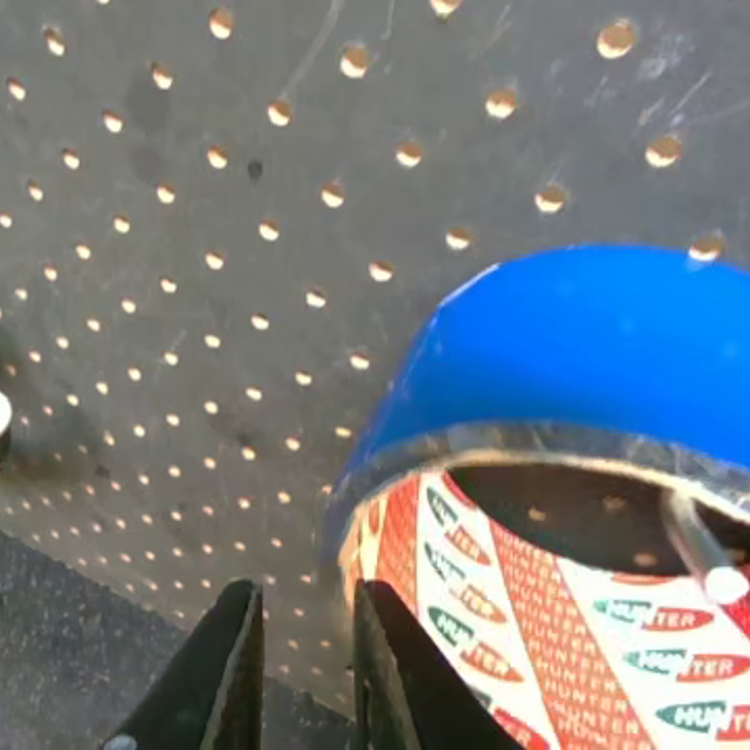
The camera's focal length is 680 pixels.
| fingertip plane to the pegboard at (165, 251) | 0.088 metres |
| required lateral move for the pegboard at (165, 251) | Left |
